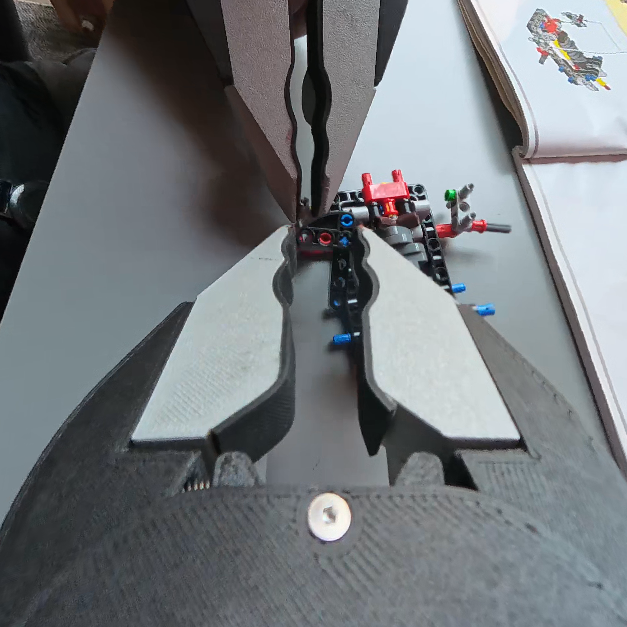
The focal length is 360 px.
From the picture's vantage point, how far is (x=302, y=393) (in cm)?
17.5

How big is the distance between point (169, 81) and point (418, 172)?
15.5 cm

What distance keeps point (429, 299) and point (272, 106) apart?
0.100 m

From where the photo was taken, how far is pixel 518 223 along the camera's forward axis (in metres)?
0.209

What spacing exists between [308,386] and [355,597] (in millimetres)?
129

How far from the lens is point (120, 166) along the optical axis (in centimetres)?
18.4

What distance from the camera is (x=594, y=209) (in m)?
0.212

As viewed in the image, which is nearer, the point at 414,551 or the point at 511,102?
the point at 414,551

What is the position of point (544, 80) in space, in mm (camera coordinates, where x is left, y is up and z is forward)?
(-152, 155, 216)

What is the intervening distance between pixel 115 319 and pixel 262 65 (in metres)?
0.127

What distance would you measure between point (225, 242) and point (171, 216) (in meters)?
0.030

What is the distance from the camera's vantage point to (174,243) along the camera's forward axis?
0.591 feet

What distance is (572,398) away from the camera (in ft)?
0.630

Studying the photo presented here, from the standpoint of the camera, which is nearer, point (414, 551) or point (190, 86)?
point (414, 551)

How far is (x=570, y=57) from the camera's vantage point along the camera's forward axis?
0.752 feet

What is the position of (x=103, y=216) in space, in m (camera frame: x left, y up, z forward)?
(0.104, 0.050, 0.178)

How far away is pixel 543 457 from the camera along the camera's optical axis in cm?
6.4

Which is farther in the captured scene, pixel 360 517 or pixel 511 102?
pixel 511 102

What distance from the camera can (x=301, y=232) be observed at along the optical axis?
142mm

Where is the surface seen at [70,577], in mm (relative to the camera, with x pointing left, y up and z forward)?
(29, -31, 50)

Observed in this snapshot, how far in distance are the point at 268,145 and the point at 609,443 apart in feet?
0.729
